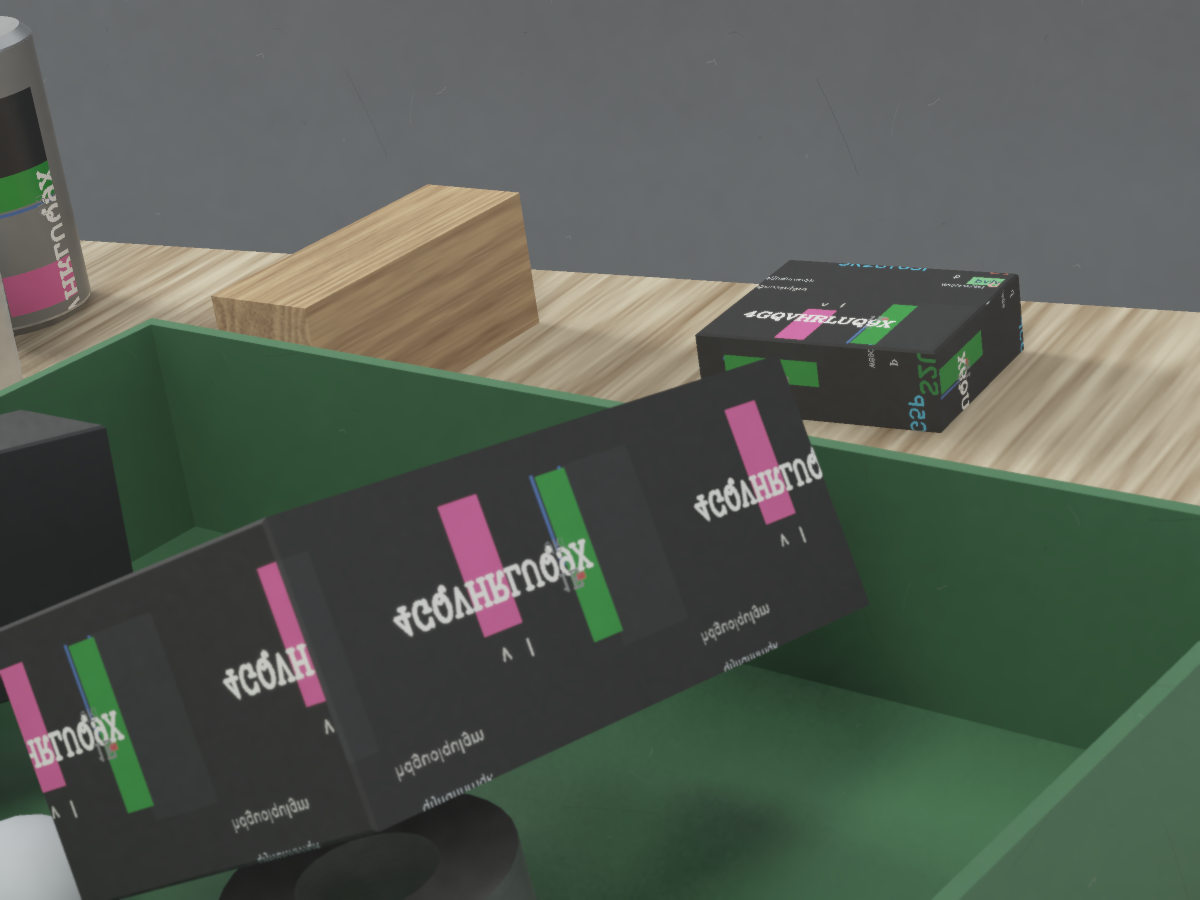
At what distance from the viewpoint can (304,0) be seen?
1.300 m

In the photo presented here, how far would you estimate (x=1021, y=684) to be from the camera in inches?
25.13

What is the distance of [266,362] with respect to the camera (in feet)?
2.554

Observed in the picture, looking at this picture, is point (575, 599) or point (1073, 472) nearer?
point (575, 599)

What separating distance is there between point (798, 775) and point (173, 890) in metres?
0.160

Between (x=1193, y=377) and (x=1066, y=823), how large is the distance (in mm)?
389

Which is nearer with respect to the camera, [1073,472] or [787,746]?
[787,746]

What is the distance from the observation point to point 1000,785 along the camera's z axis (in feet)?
2.047

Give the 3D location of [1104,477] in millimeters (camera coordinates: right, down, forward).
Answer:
(157, 9, 785)

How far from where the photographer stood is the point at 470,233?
938 mm

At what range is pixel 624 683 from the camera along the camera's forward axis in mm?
530

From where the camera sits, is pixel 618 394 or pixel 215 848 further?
pixel 618 394

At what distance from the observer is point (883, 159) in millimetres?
1170

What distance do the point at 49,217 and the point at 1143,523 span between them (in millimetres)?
582

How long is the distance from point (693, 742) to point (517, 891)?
0.462 ft

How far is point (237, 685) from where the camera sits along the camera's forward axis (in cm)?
49.1

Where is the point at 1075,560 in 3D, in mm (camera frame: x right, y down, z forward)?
(115, 27, 612)
